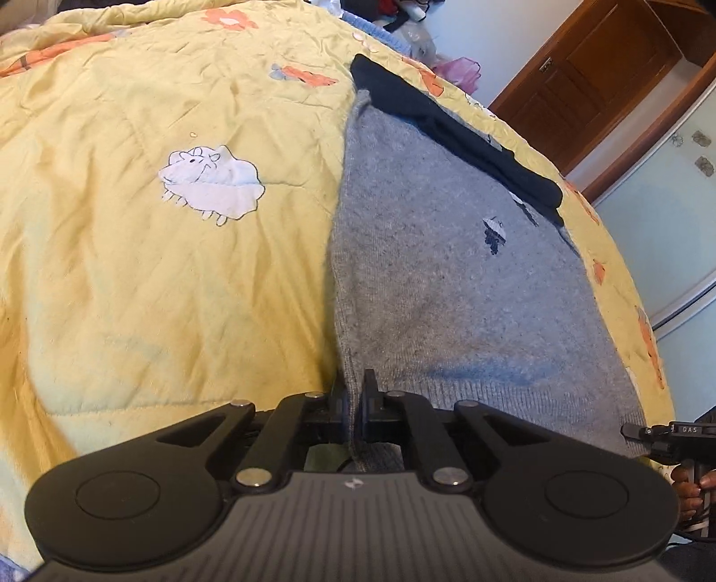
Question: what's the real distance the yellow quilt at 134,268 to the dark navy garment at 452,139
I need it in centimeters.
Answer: 40.2 cm

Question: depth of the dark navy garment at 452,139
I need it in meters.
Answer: 0.393 m

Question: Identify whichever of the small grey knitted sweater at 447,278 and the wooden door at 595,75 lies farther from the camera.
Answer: the wooden door

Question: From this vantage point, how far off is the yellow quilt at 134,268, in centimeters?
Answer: 13.1 cm

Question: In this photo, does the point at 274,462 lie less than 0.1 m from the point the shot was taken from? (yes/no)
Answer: yes

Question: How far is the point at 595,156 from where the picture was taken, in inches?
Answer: 81.1 in

